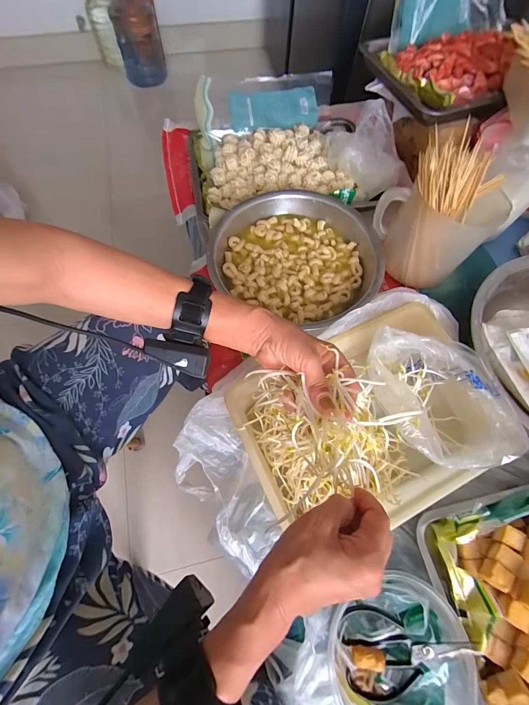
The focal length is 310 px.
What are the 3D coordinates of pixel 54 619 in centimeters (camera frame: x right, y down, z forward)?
(-22.1, 28.2, 32.9)

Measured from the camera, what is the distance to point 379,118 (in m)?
0.67

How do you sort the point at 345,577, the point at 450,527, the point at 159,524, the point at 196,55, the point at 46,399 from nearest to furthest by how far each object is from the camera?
the point at 345,577 < the point at 46,399 < the point at 450,527 < the point at 159,524 < the point at 196,55

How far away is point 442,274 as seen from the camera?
60.7 centimetres

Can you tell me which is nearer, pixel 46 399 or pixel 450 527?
pixel 46 399

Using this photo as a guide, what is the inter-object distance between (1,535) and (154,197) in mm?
1918

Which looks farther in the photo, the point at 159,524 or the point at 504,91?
the point at 159,524

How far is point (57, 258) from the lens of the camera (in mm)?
264

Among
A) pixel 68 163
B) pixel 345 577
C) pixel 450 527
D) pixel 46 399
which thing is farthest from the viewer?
pixel 68 163

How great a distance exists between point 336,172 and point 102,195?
5.220 feet

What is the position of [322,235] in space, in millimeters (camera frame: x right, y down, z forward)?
(119, -242, 644)

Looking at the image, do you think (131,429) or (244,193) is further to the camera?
(244,193)

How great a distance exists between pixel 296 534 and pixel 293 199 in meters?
0.61

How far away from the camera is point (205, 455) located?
47.6cm

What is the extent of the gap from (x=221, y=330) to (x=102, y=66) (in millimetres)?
2228

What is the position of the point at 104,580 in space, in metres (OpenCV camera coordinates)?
(-0.210, 0.300, 0.409)

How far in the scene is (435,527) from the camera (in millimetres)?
448

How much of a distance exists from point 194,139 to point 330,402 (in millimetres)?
789

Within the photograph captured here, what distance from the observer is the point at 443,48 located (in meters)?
0.69

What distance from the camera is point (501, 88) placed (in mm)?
637

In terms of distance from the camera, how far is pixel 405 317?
21.02 inches

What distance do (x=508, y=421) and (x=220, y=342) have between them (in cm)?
41.2

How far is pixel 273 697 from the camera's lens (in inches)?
14.61
